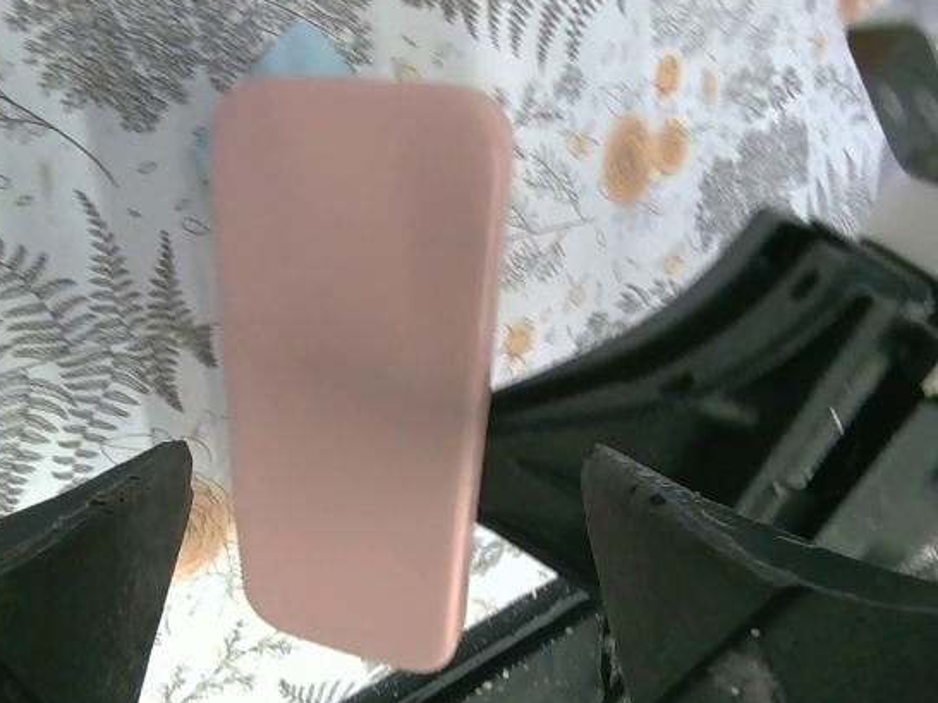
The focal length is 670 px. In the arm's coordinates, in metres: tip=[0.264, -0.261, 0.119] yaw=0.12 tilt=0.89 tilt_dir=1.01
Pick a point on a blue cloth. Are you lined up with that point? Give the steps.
Blue cloth: pixel (303, 52)
Spot straight below the gripper: (326, 433)
Error right in the picture ≈ 0.043 m, ignoring height (the point only appears left of the landing spot because of the viewpoint)
Error up in the picture ≈ 0.110 m
Picture right, in the arm's axes = (cos(yaw), sin(yaw)) = (cos(0.12), sin(0.12)) = (0.993, 0.120)
Picture up, in the arm's axes = (-sin(yaw), cos(yaw)) = (-0.120, 0.993)
Move = error right × picture right + error up × picture up = 0.043 × (0.993, 0.120) + 0.110 × (-0.120, 0.993) = (0.029, 0.114) m
Target = tip + move = (0.264, -0.261) + (0.029, 0.114) = (0.293, -0.147) m
Length of the move = √(0.029² + 0.114²) = 0.118 m
Lined up (within 0.02 m)? 0.118 ≥ 0.02, so no
